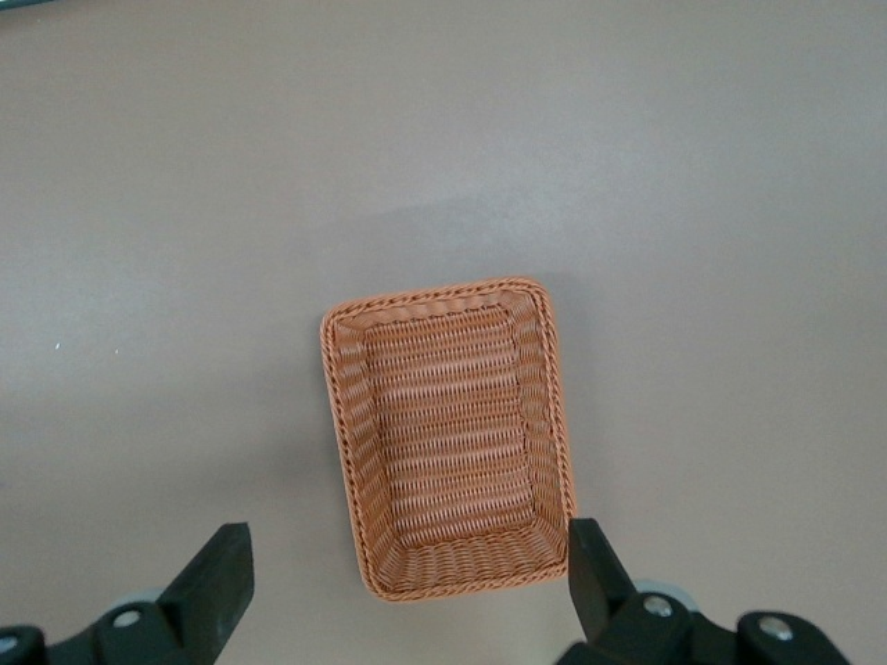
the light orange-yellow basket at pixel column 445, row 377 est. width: 241mm
